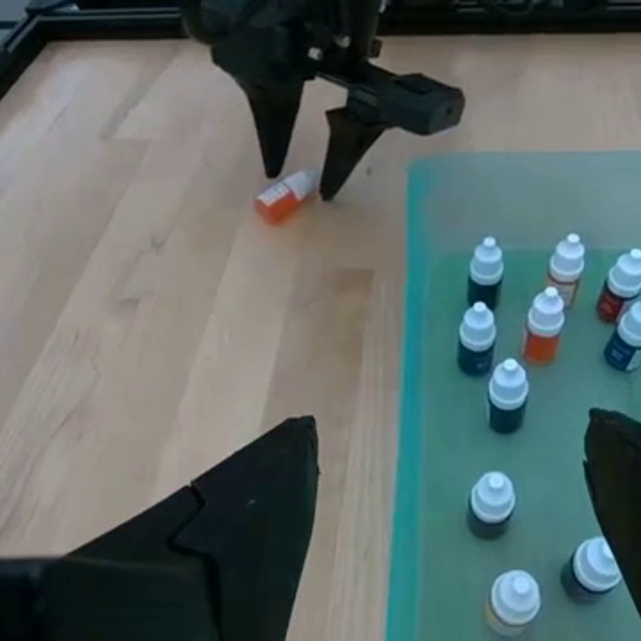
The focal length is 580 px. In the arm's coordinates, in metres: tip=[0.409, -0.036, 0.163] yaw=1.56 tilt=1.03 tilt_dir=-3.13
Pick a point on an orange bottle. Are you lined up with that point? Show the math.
Orange bottle: pixel (287, 194)
Where the gripper would land if it went straight down: (429, 628)
Offset right in the picture ≈ -0.087 m
Offset up in the picture ≈ 0.258 m
Picture right, in the arm's axes = (cos(yaw), sin(yaw)) = (cos(1.56), sin(1.56)) = (0.011, 1.000)
Picture up, in the arm's axes = (-sin(yaw), cos(yaw)) = (-1.000, 0.011)
Move = offset right * picture right + offset up * picture up = -0.087 * (0.011, 1.000) + 0.258 * (-1.000, 0.011) = (-0.259, -0.084) m
Goal = tip + move = (0.409, -0.036) + (-0.259, -0.084) = (0.150, -0.120) m
Length of the move = sqrt((-0.259)^2 + (-0.084)^2) = 0.272 m
Lined up (within 0.02 m)? 0.272 >= 0.02, so no
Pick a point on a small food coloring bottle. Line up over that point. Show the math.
Small food coloring bottle: pixel (627, 273)
Where the gripper would land if it went straight down: (429, 628)
Offset right in the picture ≈ 0.105 m
Offset up in the picture ≈ 0.153 m
Picture right, in the arm's axes = (cos(yaw), sin(yaw)) = (cos(1.56), sin(1.56)) = (0.011, 1.000)
Picture up, in the arm's axes = (-sin(yaw), cos(yaw)) = (-1.000, 0.011)
Move = offset right * picture right + offset up * picture up = 0.105 * (0.011, 1.000) + 0.153 * (-1.000, 0.011) = (-0.152, 0.107) m
Goal = tip + move = (0.409, -0.036) + (-0.152, 0.107) = (0.257, 0.071) m
Length of the move = sqrt((-0.152)^2 + 0.107^2) = 0.186 m
Lined up before moving (within 0.02 m)? 0.186 >= 0.02, so no
